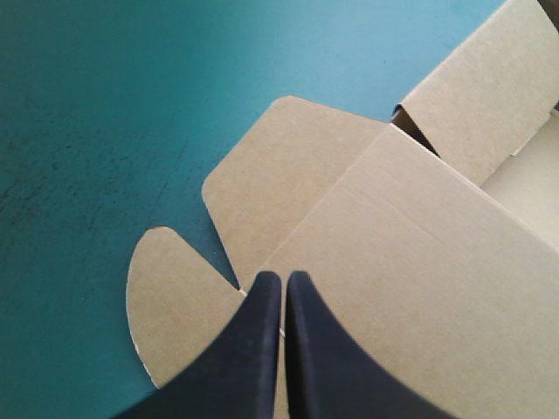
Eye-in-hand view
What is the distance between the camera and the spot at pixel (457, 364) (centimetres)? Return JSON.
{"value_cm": 29.8}
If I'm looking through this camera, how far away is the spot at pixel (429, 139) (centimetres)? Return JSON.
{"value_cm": 36.7}
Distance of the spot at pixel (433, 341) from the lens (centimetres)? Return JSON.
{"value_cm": 30.5}
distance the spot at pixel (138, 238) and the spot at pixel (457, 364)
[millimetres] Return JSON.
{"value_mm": 290}
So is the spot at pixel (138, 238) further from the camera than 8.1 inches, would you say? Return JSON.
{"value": true}
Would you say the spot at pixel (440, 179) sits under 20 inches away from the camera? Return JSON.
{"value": true}
